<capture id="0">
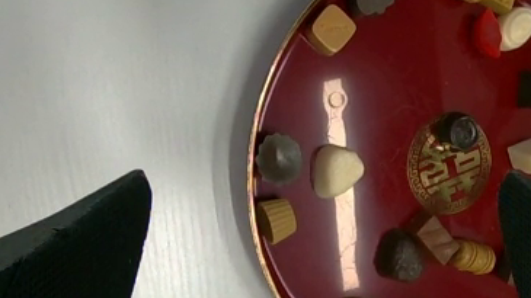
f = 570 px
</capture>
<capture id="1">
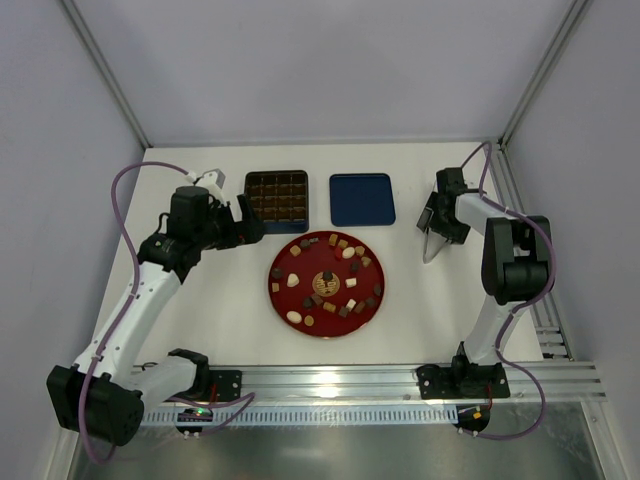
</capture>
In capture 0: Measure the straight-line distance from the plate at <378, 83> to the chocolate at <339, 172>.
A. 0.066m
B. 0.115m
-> A
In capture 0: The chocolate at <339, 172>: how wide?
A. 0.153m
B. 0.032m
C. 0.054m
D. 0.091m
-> B
